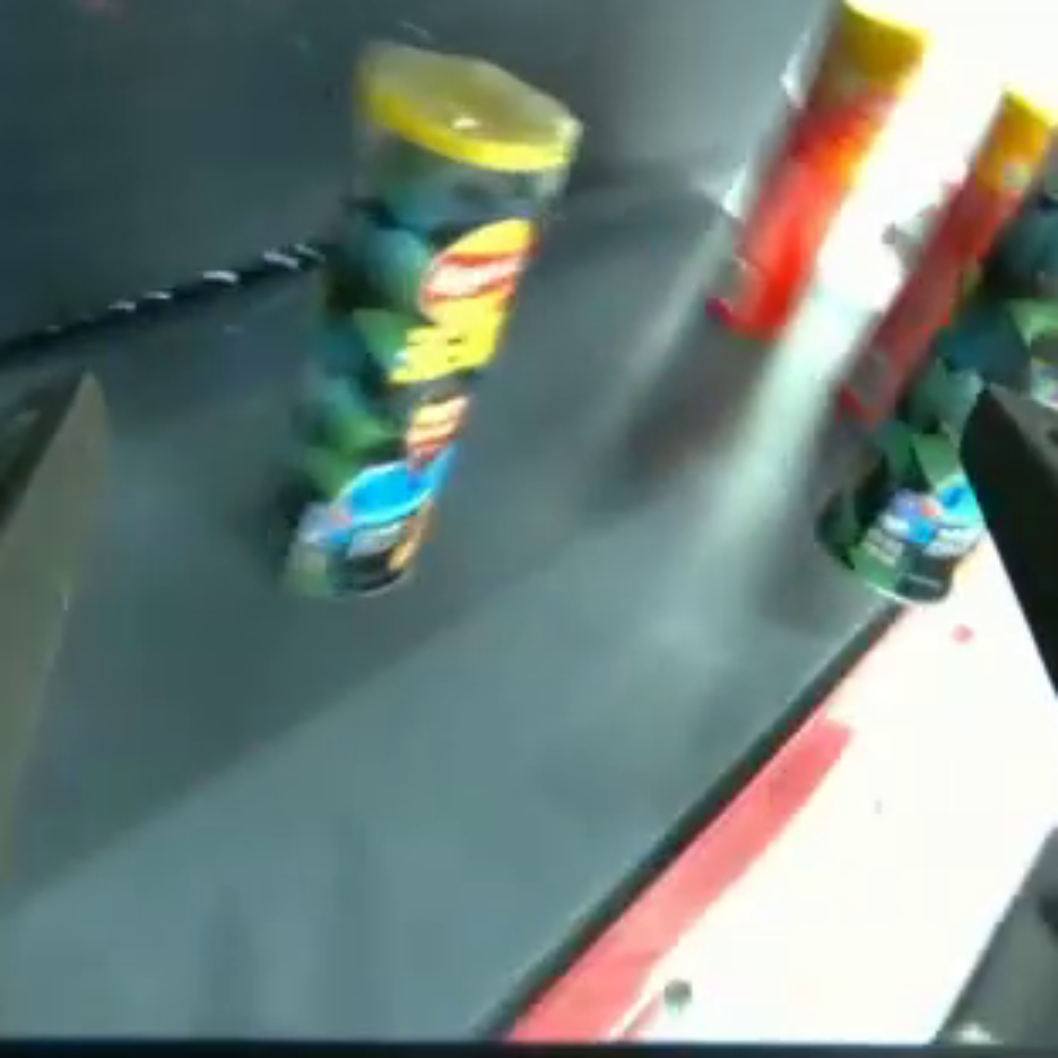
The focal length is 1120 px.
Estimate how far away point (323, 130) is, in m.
0.52
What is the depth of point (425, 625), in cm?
45.3
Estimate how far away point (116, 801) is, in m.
0.36
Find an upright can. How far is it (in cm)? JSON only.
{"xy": [395, 347], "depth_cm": 37.3}
